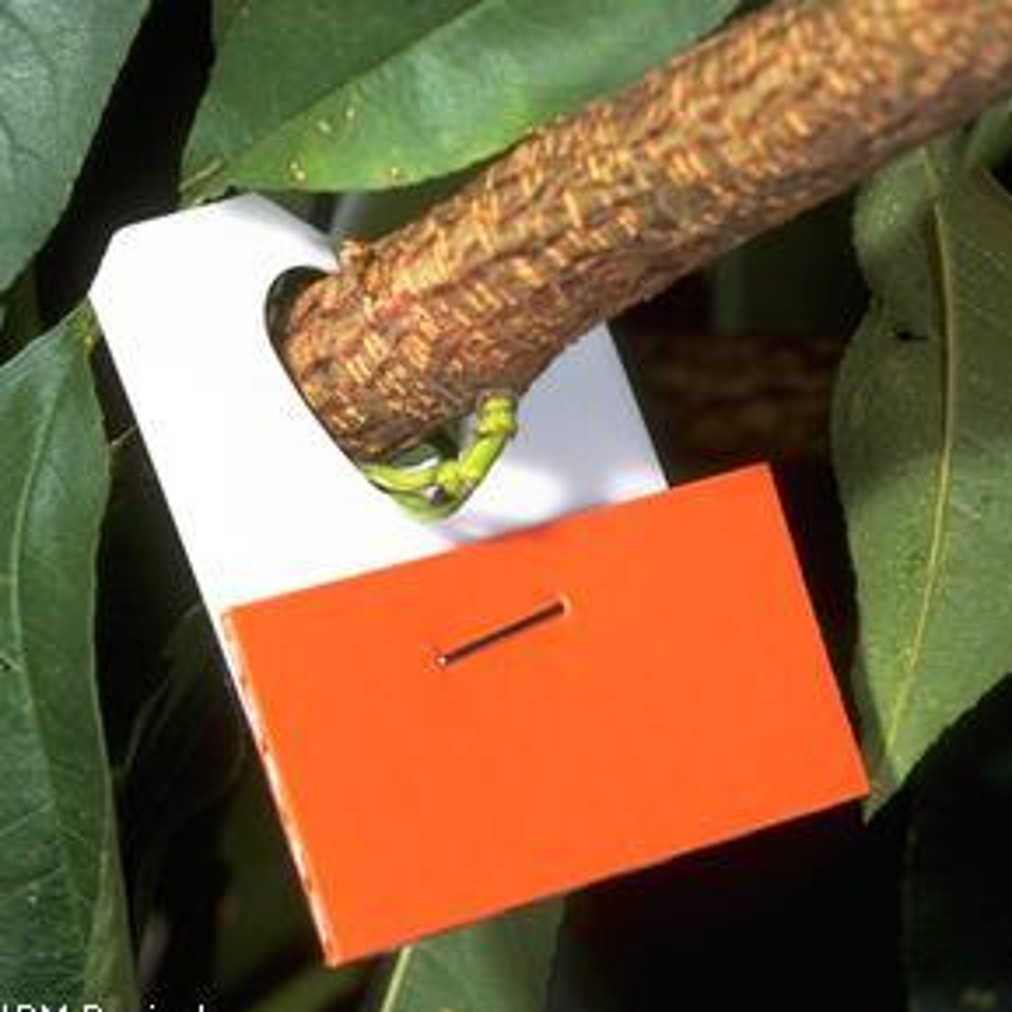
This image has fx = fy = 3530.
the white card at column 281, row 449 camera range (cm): 33.2
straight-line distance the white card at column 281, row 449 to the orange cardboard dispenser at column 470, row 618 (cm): 2.4
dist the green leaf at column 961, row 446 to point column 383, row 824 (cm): 8.4
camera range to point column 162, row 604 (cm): 39.7
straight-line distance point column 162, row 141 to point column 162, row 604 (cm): 5.6
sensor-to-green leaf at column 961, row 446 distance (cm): 37.1
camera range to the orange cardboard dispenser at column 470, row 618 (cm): 33.0
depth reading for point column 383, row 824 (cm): 32.2
